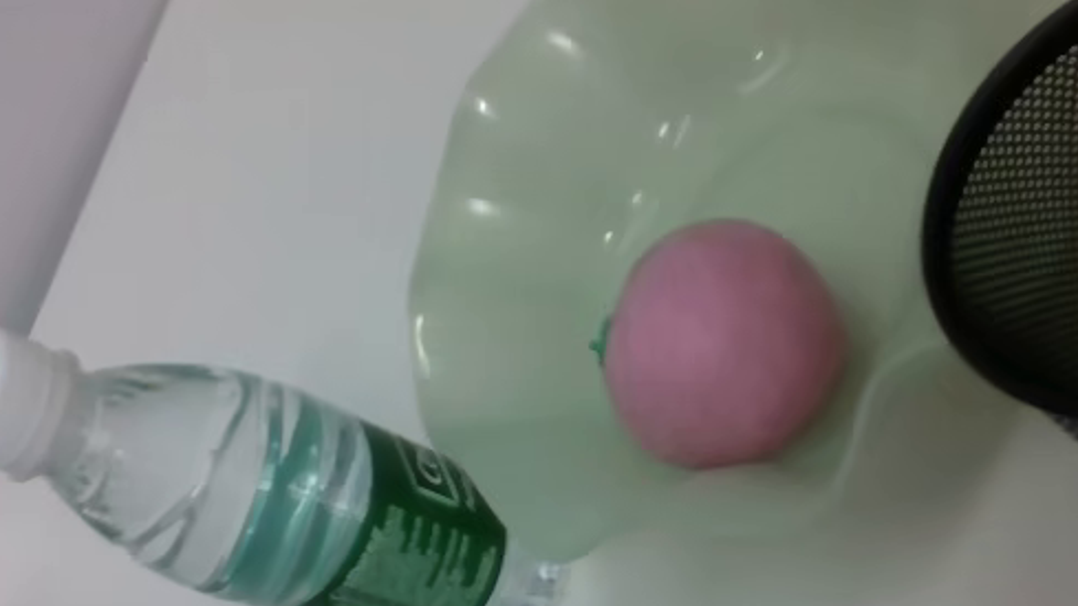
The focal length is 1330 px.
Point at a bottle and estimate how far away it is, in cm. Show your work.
Location: (250, 492)
Endpoints: (216, 593), (280, 387)
Size in pixels = sqrt((280 - 216)^2 + (593 - 387)^2) = 216 px
Physical size: about 5.6 cm
Distance = focal length * physical size / size in pixels = 1330 * 5.6 / 216 = 34.5 cm
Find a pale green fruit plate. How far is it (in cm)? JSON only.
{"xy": [774, 73], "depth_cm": 41.1}
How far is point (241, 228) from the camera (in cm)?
62.2
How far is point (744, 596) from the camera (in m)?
0.366
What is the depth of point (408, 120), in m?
0.556
